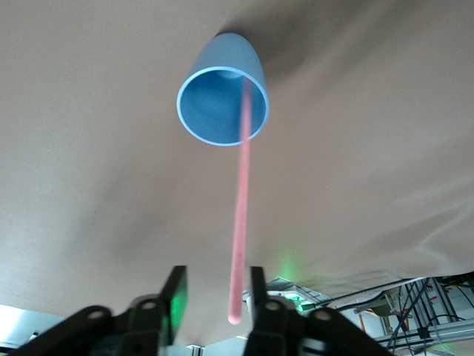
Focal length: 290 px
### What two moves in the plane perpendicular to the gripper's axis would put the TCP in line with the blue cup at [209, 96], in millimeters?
Left by 18mm, up by 130mm

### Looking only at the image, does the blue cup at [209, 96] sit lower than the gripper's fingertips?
No

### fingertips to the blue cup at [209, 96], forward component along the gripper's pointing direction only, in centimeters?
Approx. 15.4cm

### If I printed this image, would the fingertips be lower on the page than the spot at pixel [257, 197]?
Yes

